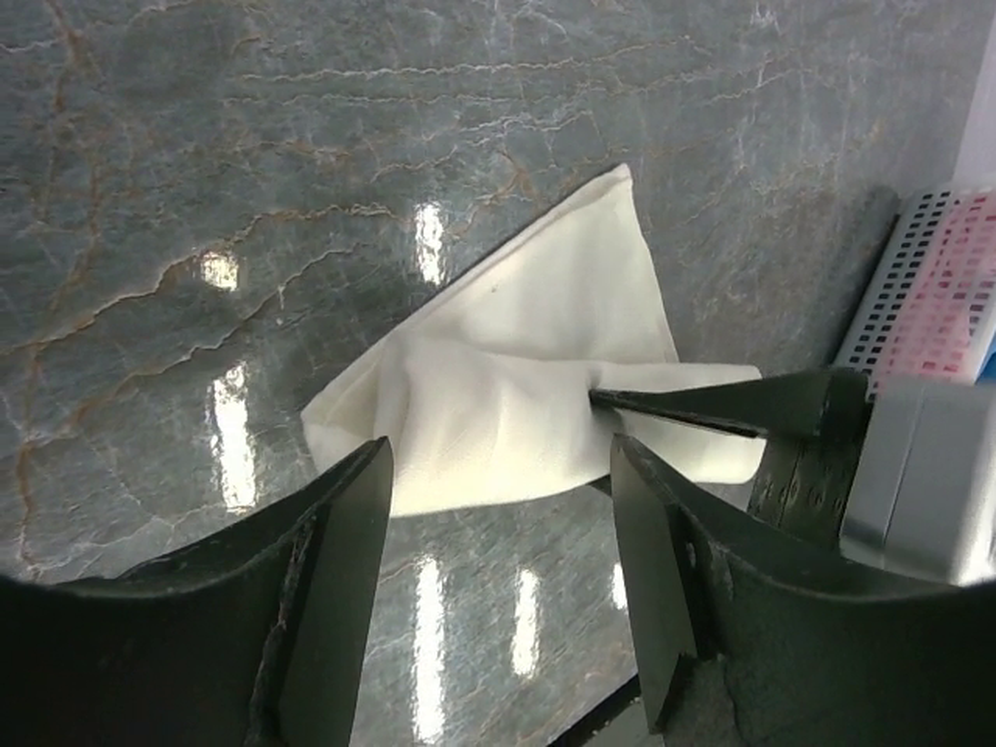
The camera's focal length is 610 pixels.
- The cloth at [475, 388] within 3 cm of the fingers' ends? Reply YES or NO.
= NO
